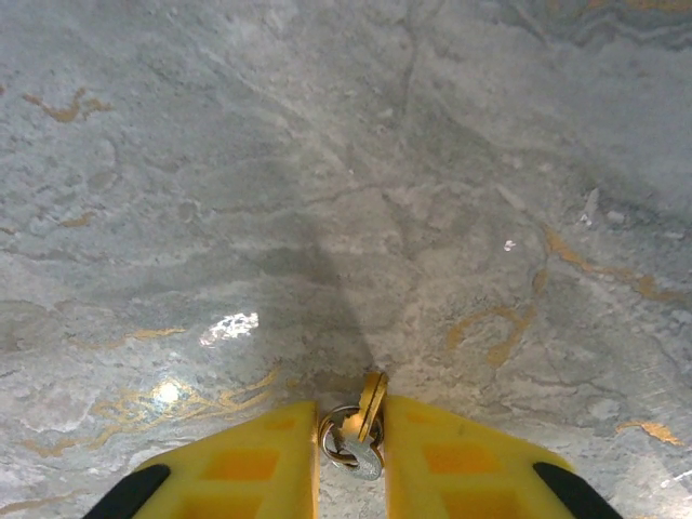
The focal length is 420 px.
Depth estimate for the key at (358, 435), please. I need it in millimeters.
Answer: 92
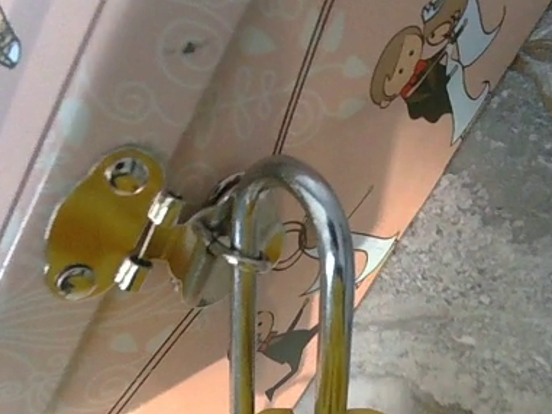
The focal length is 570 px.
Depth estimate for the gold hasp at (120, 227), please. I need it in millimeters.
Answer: 72
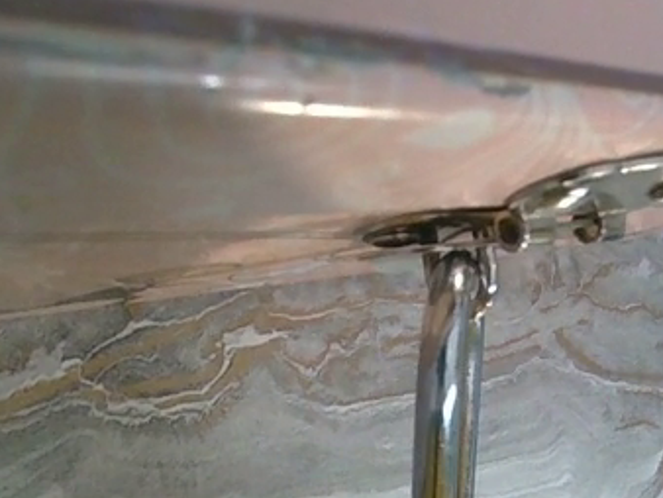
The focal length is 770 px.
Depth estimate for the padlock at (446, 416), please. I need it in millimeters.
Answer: 70
